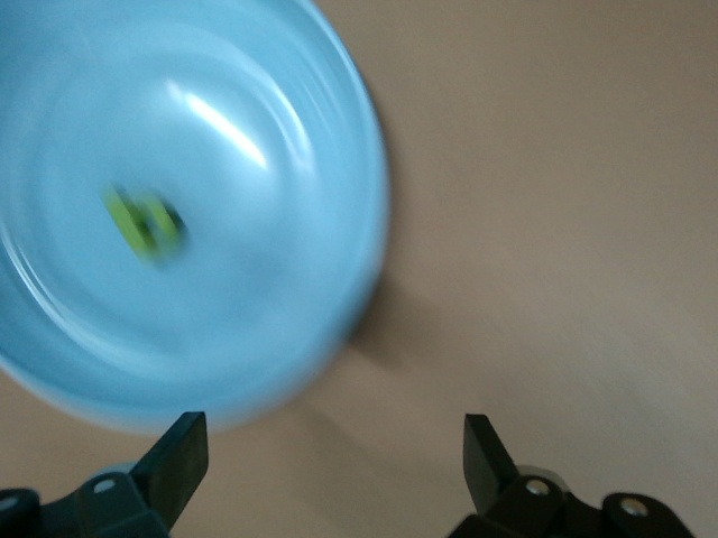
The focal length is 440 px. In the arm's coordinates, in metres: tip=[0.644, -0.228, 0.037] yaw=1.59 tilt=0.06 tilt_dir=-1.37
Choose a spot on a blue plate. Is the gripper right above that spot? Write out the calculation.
Blue plate: pixel (193, 168)
Going straight down, the gripper lands at: (345, 397)
Gap right in the image ~ -0.063 m
Gap up in the image ~ 0.106 m
Image right, in the arm's axes = (cos(yaw), sin(yaw)) = (cos(1.59), sin(1.59)) = (-0.019, 1.000)
Image up, in the arm's axes = (-sin(yaw), cos(yaw)) = (-1.000, -0.019)
Move = gap right * image right + gap up * image up = -0.063 * (-0.019, 1.000) + 0.106 * (-1.000, -0.019) = (-0.105, -0.065) m
Target = tip + move = (0.644, -0.228) + (-0.105, -0.065) = (0.539, -0.293) m
Length of the move = sqrt((-0.105)**2 + (-0.065)**2) = 0.123 m
Lined up (within 0.02 m)? 0.123 >= 0.02, so no
